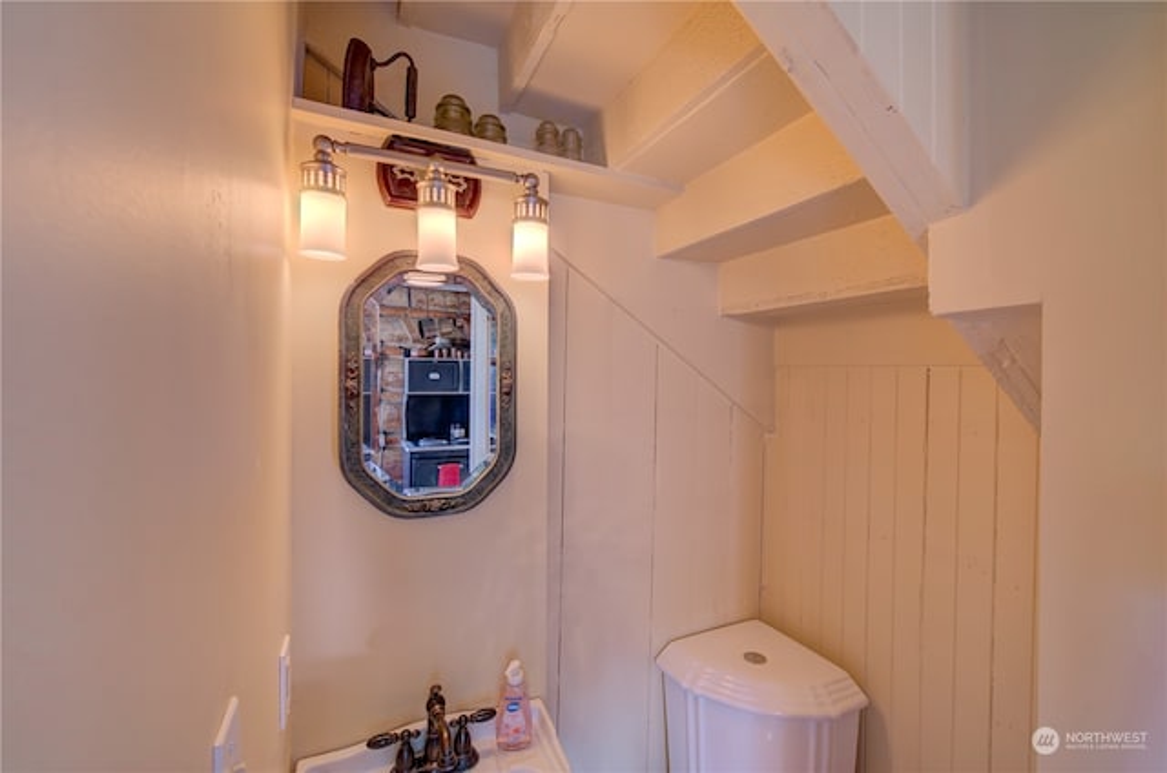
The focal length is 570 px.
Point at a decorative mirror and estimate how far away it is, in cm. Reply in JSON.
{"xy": [425, 387], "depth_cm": 92.7}
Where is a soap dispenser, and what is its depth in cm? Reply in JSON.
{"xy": [513, 710], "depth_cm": 92.6}
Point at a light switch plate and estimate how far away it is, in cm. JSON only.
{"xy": [285, 682], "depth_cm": 76.4}
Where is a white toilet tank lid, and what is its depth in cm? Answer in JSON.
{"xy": [761, 673], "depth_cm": 109.2}
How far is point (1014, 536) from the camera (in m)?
0.912
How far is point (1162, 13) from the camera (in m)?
0.490
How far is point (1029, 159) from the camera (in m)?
0.549
